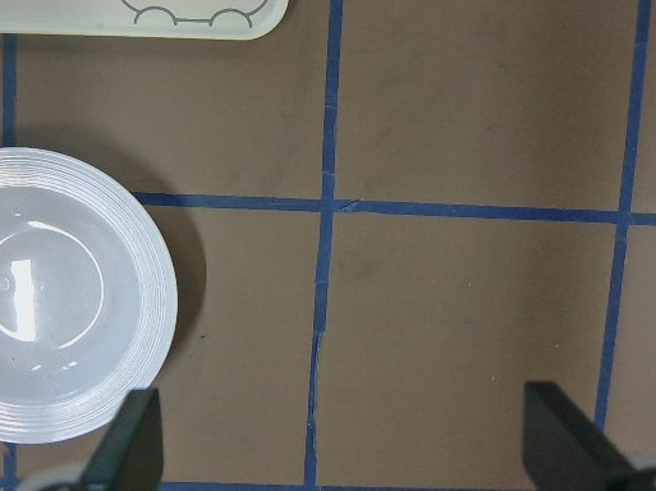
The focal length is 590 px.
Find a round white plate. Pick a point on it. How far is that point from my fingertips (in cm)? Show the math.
Where the fingertips would meet: pixel (339, 402), depth ≈ 16.0 cm
Round white plate: pixel (31, 299), depth ≈ 46.2 cm
Ahead = object depth − fingertip depth = 46.2 − 16.0 = 30.2 cm
Right of the fingertips ≈ -22.1 cm
Down from the fingertips ≈ 3.4 cm
Straight-line distance = √(ahead² + right² + down²) = √(30.2² + (-22.1)² + 3.4²) = 37.6 cm
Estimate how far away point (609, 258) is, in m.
0.48
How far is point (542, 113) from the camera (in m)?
0.46
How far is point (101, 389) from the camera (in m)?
0.46
